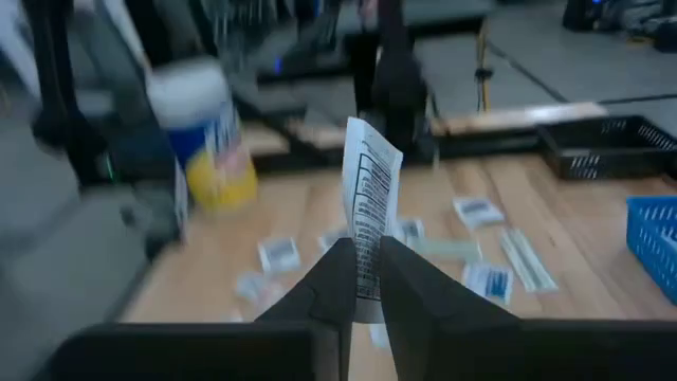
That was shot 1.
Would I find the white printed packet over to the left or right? right
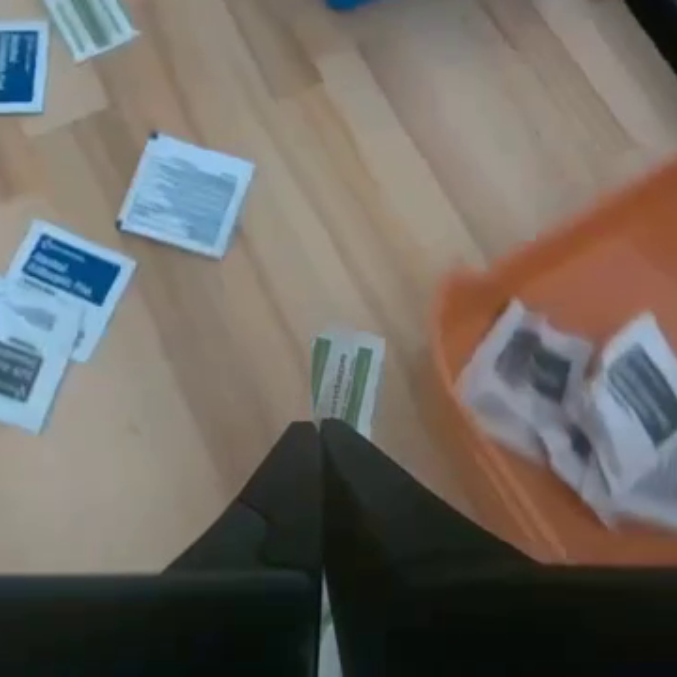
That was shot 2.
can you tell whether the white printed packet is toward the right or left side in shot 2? left
